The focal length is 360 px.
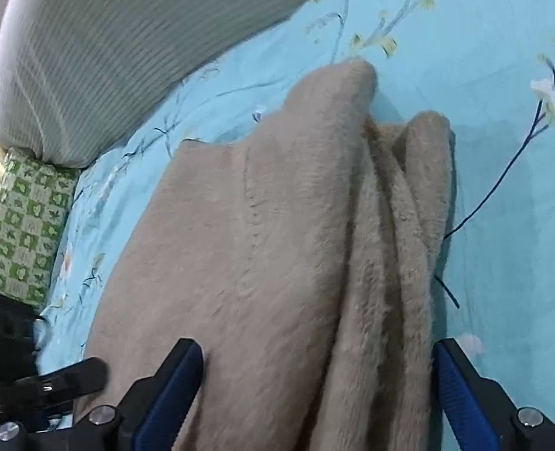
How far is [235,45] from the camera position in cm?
39.1

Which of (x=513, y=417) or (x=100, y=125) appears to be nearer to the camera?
(x=513, y=417)

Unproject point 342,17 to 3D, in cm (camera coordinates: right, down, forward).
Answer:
(5.0, -17.6, 26.7)

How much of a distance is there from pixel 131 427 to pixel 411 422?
0.075m

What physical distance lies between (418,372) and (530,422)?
4.0 cm

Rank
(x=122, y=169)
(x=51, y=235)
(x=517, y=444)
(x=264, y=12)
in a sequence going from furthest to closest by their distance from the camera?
(x=51, y=235) > (x=122, y=169) > (x=264, y=12) > (x=517, y=444)

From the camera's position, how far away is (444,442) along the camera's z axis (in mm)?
92

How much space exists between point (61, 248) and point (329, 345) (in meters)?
0.741

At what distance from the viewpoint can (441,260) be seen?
12.7cm

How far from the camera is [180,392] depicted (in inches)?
3.63

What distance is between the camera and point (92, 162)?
2.151ft

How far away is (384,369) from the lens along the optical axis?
3.75 inches

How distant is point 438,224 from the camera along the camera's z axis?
0.404 ft

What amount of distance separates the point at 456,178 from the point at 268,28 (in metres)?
0.314

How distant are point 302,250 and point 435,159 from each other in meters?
0.070

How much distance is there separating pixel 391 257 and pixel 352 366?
0.038m

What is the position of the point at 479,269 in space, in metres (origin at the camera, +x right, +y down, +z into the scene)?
(0.071, 0.015, 0.114)

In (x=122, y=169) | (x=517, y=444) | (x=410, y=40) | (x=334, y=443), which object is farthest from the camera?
(x=122, y=169)

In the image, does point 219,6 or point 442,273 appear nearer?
point 442,273

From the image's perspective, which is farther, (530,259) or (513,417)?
(530,259)

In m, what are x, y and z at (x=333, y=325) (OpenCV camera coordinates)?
(0.015, 0.027, 0.096)

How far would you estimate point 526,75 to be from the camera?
0.413 feet

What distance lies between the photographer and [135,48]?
0.419 m
